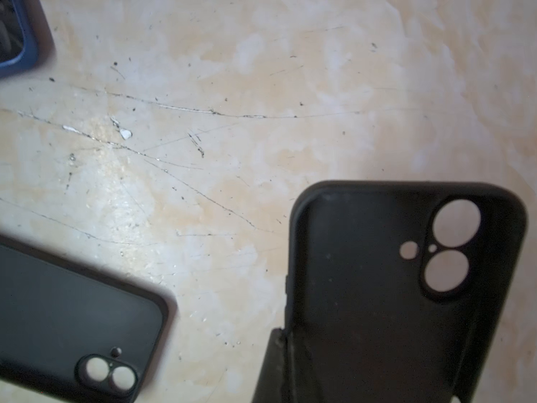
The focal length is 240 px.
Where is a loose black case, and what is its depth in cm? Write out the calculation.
Location: (49, 317)
Endpoints: (11, 383), (58, 256)
Size in the image = sqrt((58 - 11)^2 + (383 - 256)^2) = 135 px
Real size ≈ 8.0 cm
Distance from the camera = focal length * real size / size in the image = 240 * 8.0 / 135 = 14.2 cm
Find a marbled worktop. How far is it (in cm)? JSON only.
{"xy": [347, 94], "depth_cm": 16.4}
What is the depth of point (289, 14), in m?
0.158
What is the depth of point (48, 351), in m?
0.156
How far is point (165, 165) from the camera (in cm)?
15.7
